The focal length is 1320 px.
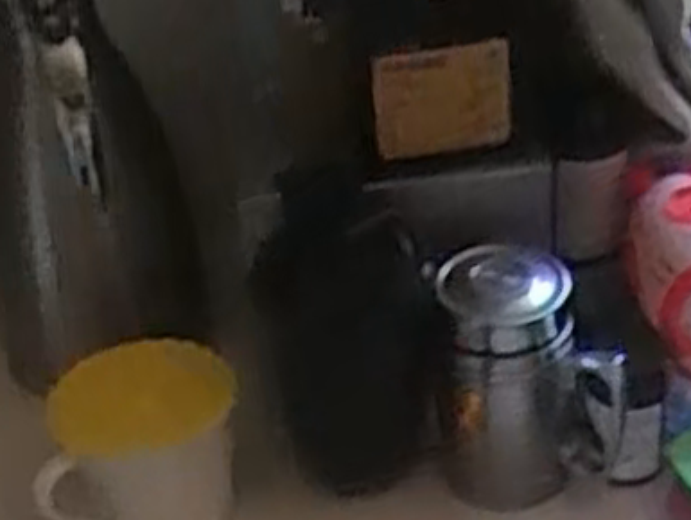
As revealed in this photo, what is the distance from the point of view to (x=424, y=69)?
27.78 inches

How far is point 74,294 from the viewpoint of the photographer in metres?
1.040

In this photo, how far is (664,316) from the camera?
0.708m

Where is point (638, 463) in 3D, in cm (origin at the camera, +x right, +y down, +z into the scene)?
(16.6, 11.5, 74.7)

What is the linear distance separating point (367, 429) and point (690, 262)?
280mm

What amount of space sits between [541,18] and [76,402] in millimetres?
336

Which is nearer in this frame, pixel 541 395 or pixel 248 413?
pixel 541 395

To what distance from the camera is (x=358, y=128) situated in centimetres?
92.9

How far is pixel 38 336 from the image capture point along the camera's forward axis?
1.056 meters

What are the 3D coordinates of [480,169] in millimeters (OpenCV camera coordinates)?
(77, -52, 755)

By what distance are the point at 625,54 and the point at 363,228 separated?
7.98 inches

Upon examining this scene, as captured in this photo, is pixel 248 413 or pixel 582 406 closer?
pixel 582 406

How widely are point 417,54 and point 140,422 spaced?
24.4 cm

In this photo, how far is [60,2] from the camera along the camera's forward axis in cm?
73.0

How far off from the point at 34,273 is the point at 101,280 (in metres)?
0.073

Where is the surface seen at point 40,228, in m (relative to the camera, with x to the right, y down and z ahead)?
(-0.210, -0.022, 0.920)

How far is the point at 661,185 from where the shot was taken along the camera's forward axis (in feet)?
2.520

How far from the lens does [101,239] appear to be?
0.997 meters

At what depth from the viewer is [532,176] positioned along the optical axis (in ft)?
2.525

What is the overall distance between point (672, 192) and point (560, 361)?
128 millimetres

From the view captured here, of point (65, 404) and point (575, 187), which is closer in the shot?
point (65, 404)
